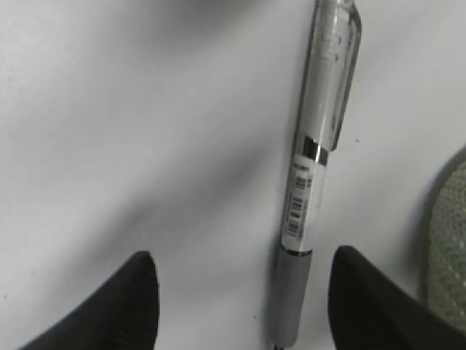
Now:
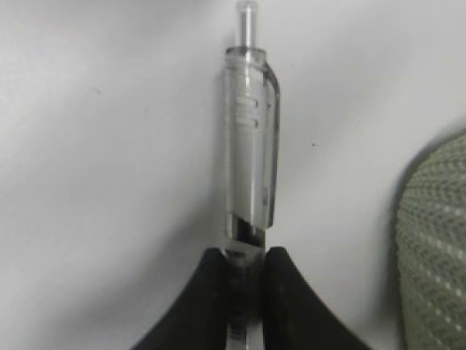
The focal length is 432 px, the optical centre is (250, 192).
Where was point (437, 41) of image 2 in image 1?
out of view
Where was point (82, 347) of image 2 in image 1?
hidden
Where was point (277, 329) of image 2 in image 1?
on the gripper
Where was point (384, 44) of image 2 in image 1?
[438, 45]
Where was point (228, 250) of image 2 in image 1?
on the gripper
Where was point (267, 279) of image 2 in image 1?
on the gripper
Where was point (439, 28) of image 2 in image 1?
out of view
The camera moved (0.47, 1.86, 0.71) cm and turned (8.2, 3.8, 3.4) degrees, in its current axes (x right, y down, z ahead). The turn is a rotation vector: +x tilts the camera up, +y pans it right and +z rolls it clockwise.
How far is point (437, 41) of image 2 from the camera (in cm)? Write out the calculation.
In image 1: out of view, so can't triangulate
Estimated depth ≈ 14.9 cm
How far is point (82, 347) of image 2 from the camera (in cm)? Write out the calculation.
In image 1: hidden, so can't triangulate
Estimated depth ≈ 13.4 cm
